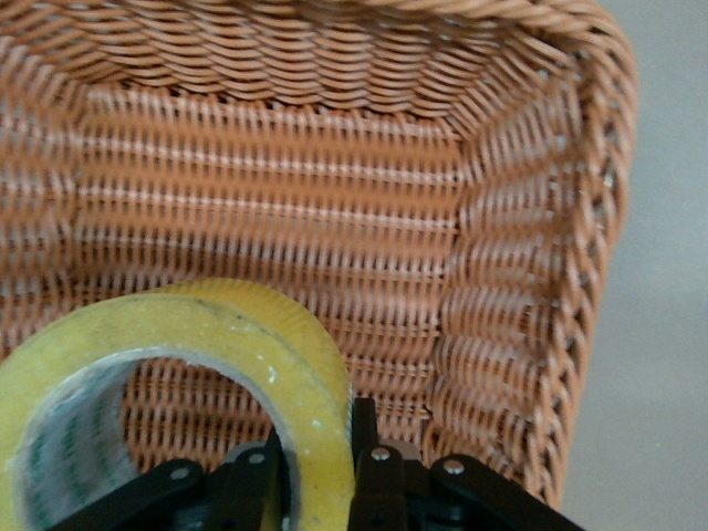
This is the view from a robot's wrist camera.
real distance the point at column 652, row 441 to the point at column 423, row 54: 21cm
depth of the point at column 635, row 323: 20cm
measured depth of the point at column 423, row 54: 15cm
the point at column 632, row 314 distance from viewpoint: 20cm
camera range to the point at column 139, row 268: 20cm
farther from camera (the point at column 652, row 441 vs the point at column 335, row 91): The point at column 652, row 441
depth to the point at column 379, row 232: 20cm
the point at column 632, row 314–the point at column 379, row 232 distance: 13cm
